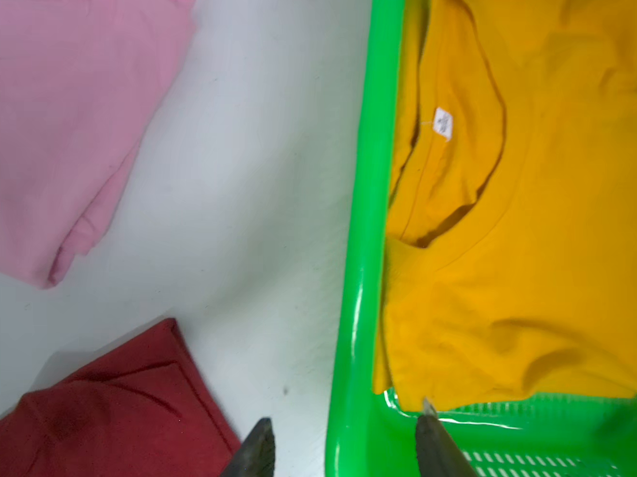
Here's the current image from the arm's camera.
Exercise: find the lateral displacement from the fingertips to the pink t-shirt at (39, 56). 0.198 meters to the left
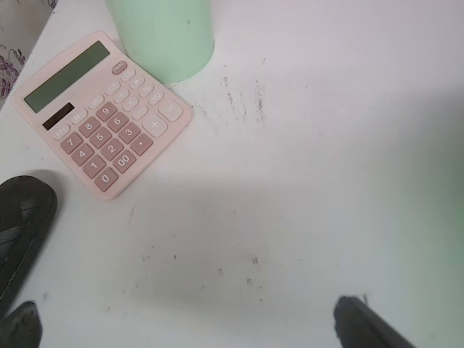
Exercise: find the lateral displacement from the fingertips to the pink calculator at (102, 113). 0.086 meters to the left
